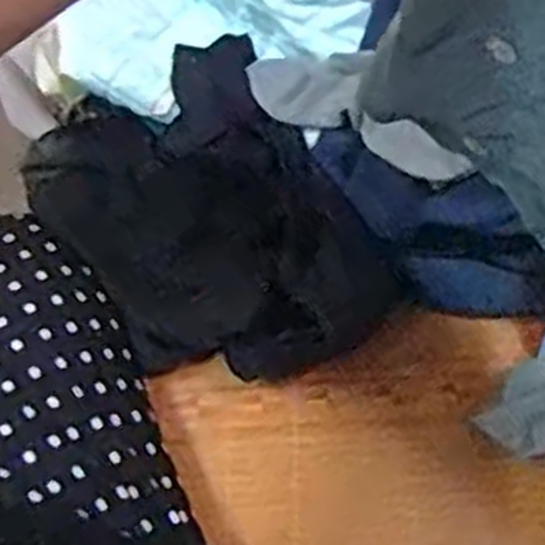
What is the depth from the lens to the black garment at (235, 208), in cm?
72.5
